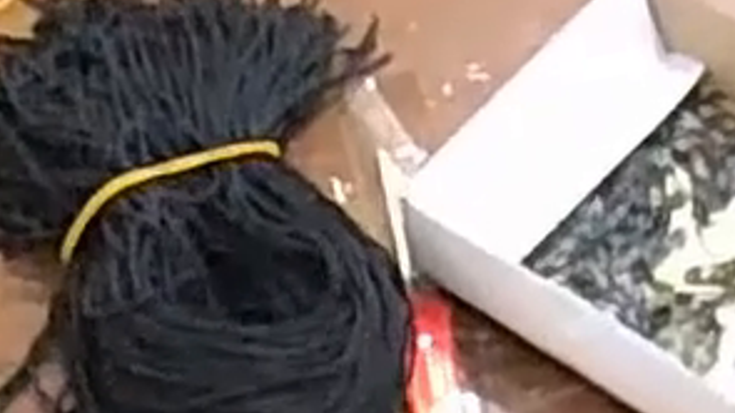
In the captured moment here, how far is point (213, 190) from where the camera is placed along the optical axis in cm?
39.9

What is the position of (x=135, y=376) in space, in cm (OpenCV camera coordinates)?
(-5.2, 3.8, 38.0)

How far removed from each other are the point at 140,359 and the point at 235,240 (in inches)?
1.36

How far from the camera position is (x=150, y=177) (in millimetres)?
400

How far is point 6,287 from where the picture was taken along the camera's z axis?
42.3 centimetres

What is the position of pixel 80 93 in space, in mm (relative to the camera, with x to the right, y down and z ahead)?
(-72, -28, 423)

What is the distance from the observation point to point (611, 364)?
37.3 centimetres

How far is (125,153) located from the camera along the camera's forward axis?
0.409 meters

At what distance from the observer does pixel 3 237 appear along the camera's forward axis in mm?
432

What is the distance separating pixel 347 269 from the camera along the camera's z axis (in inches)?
15.20

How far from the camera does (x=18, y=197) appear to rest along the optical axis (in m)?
0.428

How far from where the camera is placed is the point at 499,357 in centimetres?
39.6

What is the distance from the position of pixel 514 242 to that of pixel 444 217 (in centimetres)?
1.9

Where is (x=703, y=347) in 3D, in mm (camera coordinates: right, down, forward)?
(79, 33, 393)

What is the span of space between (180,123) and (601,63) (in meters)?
0.107
